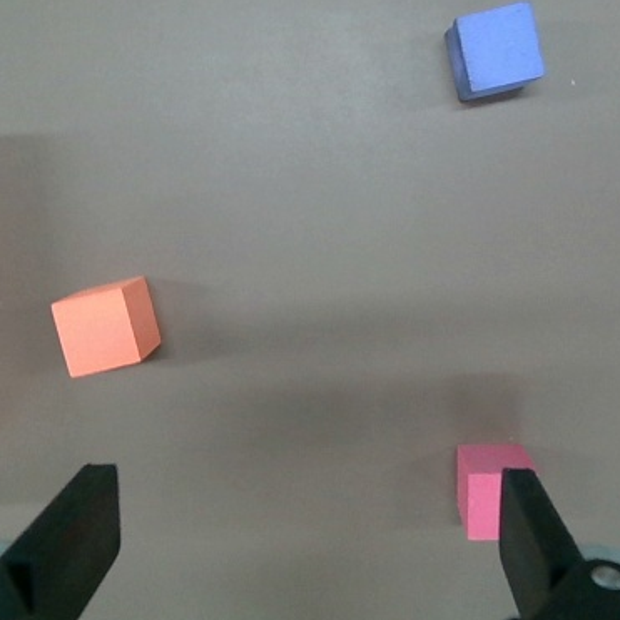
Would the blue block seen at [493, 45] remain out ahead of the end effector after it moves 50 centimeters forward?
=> No
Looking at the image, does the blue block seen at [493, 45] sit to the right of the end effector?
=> Yes
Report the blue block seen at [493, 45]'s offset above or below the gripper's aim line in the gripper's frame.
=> Up 18.0 centimeters
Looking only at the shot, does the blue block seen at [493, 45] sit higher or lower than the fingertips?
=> Higher
